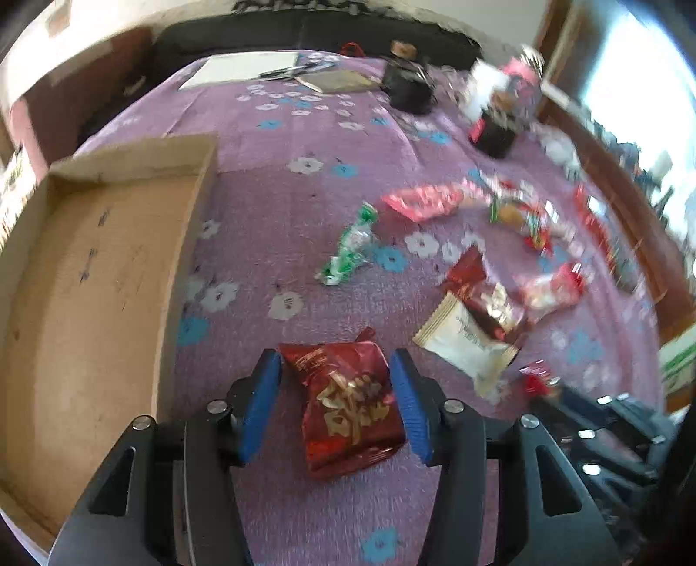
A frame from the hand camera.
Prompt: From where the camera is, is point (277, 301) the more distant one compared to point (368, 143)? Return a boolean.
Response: False

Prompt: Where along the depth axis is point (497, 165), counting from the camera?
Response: About 27.3 cm

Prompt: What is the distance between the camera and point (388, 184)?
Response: About 21.2 cm

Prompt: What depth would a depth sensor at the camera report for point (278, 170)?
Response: About 20.3 cm

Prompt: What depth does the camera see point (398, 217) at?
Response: About 19.5 cm

